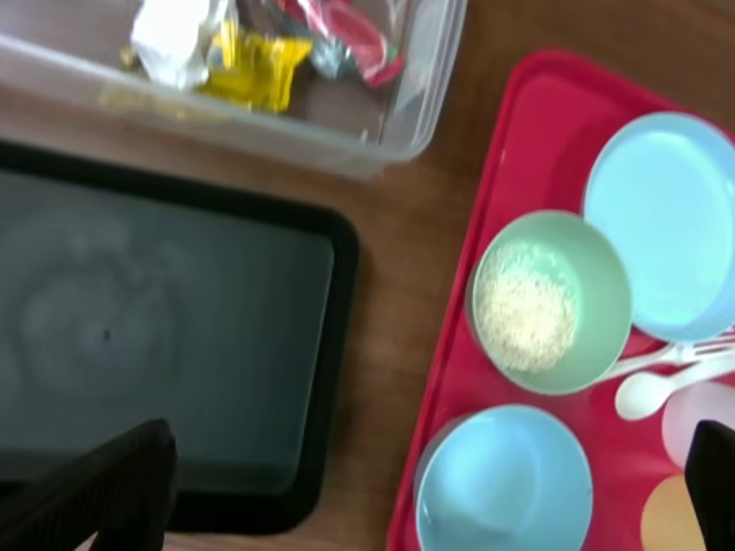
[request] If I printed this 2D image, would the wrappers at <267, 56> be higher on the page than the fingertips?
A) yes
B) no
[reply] A
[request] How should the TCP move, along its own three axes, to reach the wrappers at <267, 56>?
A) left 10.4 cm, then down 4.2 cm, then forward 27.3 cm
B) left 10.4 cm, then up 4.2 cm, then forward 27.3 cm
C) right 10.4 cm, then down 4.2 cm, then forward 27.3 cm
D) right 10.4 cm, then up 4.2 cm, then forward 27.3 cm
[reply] B
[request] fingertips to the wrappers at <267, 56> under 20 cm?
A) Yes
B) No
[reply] B
